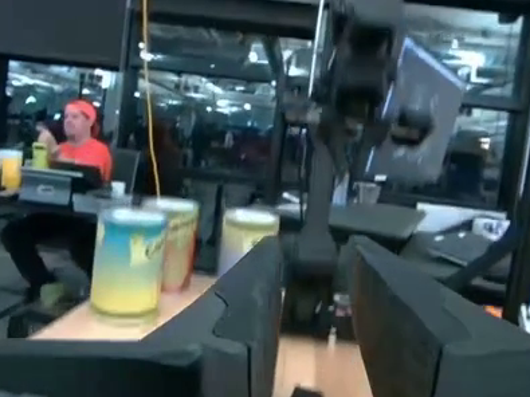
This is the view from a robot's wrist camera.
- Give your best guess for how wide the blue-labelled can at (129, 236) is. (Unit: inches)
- To fit around the blue-labelled can at (129, 236), the fingers should spread 2.4 in.
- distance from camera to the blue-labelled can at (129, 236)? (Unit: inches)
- The camera sees the blue-labelled can at (129, 236) at a depth of 15.6 in.
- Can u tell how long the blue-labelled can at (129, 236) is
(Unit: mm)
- Judging from the image, the blue-labelled can at (129, 236) is about 98 mm long.
